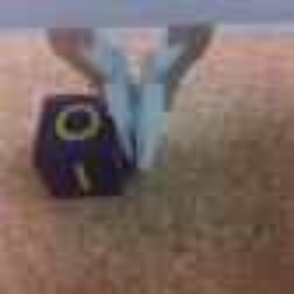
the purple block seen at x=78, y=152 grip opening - 3 cm
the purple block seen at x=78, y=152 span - 5 cm
